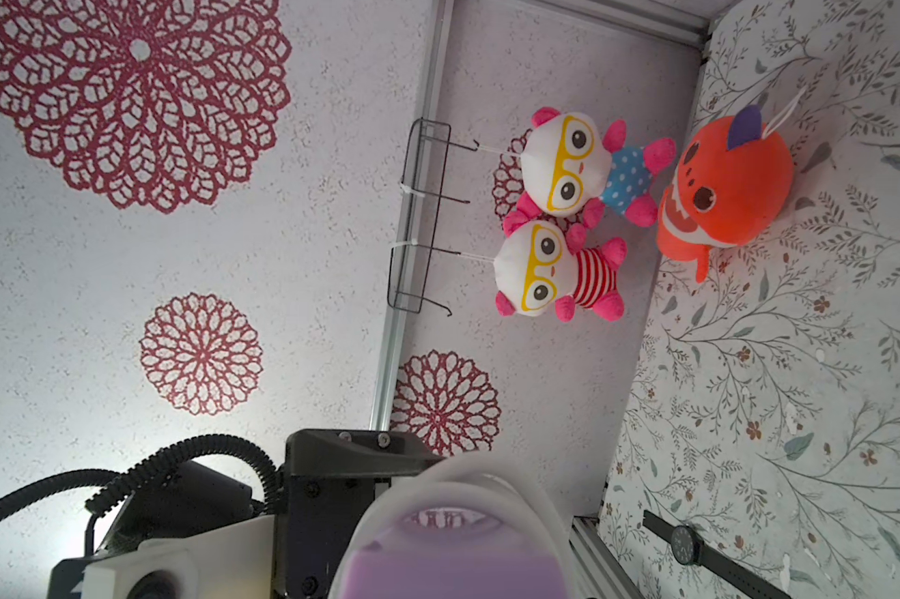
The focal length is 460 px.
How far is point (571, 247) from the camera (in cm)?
64.5
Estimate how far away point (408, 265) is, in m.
0.666
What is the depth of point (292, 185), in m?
0.648
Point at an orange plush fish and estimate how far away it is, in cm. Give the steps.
Location: (726, 196)
Endpoints: (691, 141), (779, 211)
Apparent size = √((779 − 691)² + (211 − 141)²) = 112 px
Real size ≈ 10.5 cm
Depth = focal length × real size ÷ apparent size = 460 × 10.5 ÷ 112 = 43.1 cm
